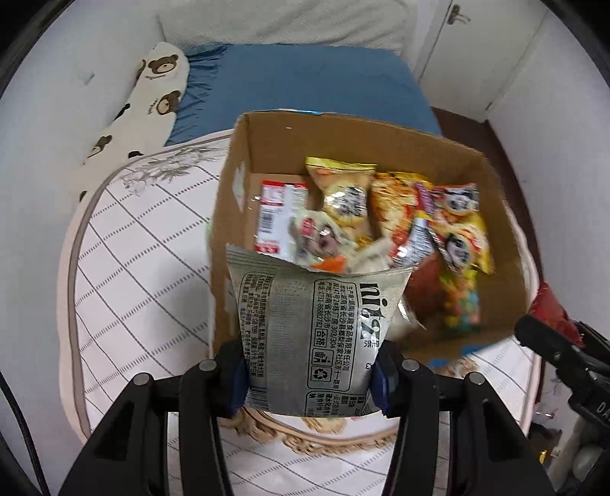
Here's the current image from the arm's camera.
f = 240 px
I want to know how far the blue sheet seen at column 305, row 84 is from the camera.
Answer: approx. 34.3 inches
For this image, determine the depth of point column 456, row 111.
Answer: approx. 62.6 inches
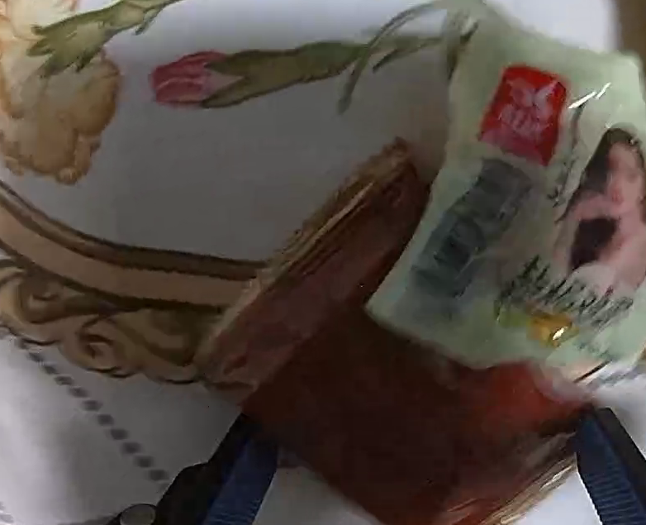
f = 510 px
I want to know how far point column 608, row 455 is from the camera.
Answer: approx. 3.4 inches
For this image, determine the depth of point column 643, row 498.
Answer: approx. 2.7 inches
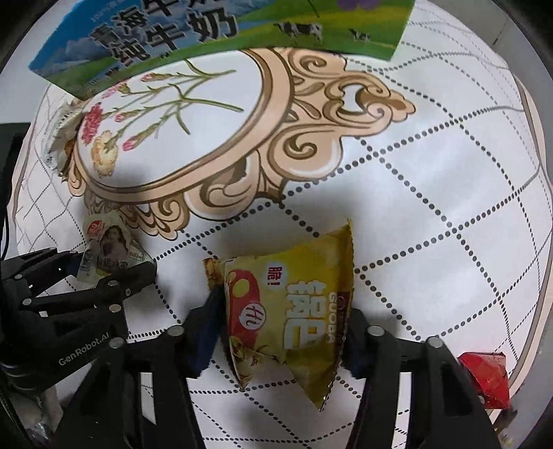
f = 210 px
I want to know how far the table seen at column 431, row 180 is from the camera.
Answer: approx. 3.7 inches
For this image, determine the depth of point column 161, row 88.
Answer: approx. 5.0 inches
